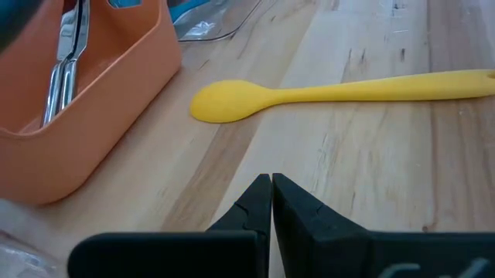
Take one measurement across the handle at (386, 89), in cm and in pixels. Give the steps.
Physical size ≈ 1.4 cm
Edges: (385, 78), (387, 100)
Apparent size = √((387 - 385)² + (100 - 78)²) = 22 px
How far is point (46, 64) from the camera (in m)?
0.242
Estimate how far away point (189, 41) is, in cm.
28.6
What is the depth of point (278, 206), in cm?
8.6
